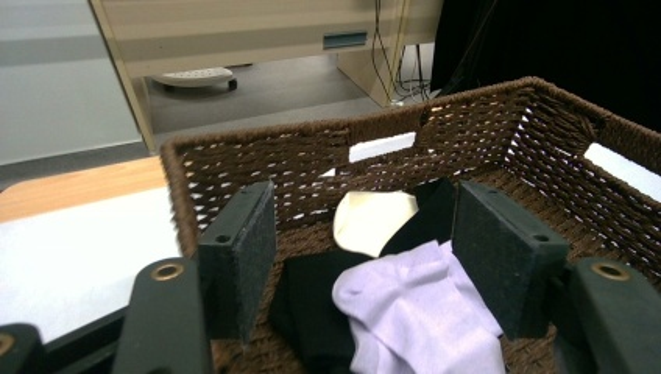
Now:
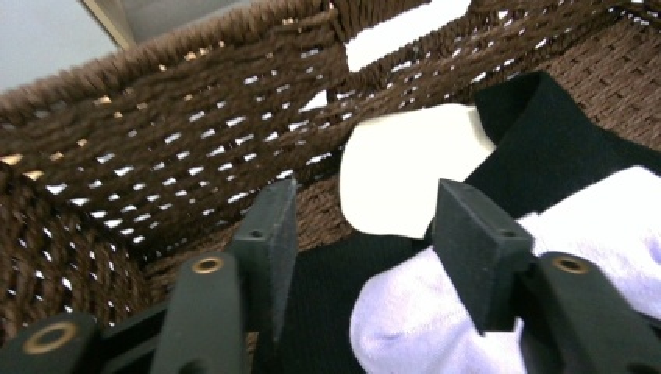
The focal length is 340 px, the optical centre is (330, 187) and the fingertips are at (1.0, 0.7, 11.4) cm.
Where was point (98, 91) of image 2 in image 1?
[241, 141]
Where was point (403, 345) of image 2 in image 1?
[362, 295]
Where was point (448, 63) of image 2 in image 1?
[400, 168]
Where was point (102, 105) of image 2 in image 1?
[236, 148]
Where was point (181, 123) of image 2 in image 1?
[263, 167]
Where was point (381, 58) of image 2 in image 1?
[366, 158]
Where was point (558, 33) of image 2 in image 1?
[467, 169]
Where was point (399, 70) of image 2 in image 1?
[374, 167]
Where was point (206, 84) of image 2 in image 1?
[282, 150]
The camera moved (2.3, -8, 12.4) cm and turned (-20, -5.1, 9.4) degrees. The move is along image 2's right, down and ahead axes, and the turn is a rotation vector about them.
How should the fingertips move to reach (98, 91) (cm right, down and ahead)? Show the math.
Same point in image 1: (241, 141)
Lens distortion: small
Corrected for the turn = (241, 141) rotated by (20, 5.1, -9.4) degrees = (248, 27)
Parallax in x = 248 − 98 = 150 px
Pixels from centre = 248 − 330 = -82 px
Depth = (focal length × move right − pixels from centre × move ahead) / parallax = (340 × 2.3 − (-82) × 12.4) / 150 = (782 − (-1016.8)) / 150 = 1798.8 / 150 = 12.0 cm
Right of the camera = (x − centre x) × depth / focal length = (98 − 330) × 12.0 / 340 = -8.2 cm
Down from the camera = (y − centre y) × depth / focal length = (91 − 187) × 12.0 / 340 = -3.4 cm
From the fingertips = (right, down, depth) − fingertips = (-8.2, -3.4, 12.0) − (1.0, 0.7, 11.4) = (-9.2, -4.1, 0.6) cm
Between the fingers? no
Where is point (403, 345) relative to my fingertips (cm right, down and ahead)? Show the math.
Same point in image 1: (362, 295)
Lens distortion: small
Corrected for the turn = (362, 295) rotated by (20, 5.1, -9.4) degrees = (398, 165)
Parallax in y = 165 − 345 = -180 px
Pixels from centre = 165 − 187 = -22 px
Depth = (focal length × move down − pixels from centre × move ahead) / parallax = (340 × (-8) − (-22) × 12.4) / (-180) = (-2720 − (-272.8)) / (-180) = -2447.2 / (-180) = 13.6 cm
Right of the camera = (x − centre x) × depth / focal length = (403 − 330) × 13.6 / 340 = 2.9 cm
Down from the camera = (y − centre y) × depth / focal length = (345 − 187) × 13.6 / 340 = 6.3 cm
From the fingertips = (right, down, depth) − fingertips = (2.9, 6.3, 13.6) − (1.0, 0.7, 11.4) = (1.9, 5.6, 2.2) cm
Between the fingers? no
